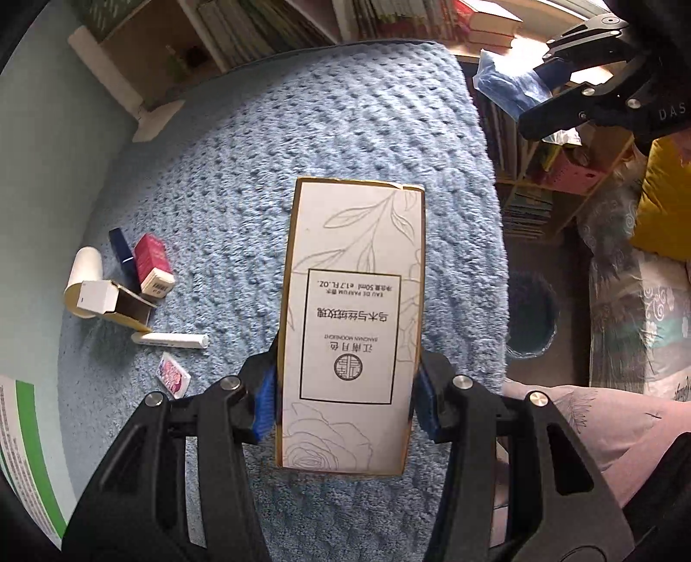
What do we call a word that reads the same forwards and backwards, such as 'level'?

It is called a palindrome.

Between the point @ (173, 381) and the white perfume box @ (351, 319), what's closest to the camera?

I'd say the white perfume box.

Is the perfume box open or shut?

Shut

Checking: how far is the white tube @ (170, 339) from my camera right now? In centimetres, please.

It's 20.6 centimeters away.

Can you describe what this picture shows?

A black gripper is around a white perfume box with gold edges, above a blue textured cover with small items scattered on it and bookshelves in the background.

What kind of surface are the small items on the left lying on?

A blue textured fabric cover

